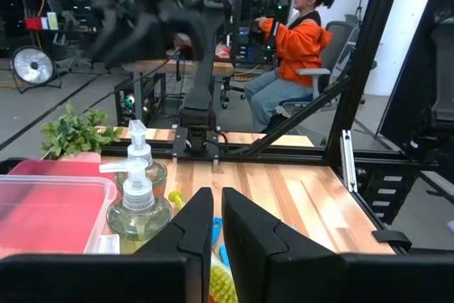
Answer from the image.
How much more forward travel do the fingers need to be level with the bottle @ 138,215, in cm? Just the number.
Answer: 10.3
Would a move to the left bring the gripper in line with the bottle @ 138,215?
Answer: Yep.
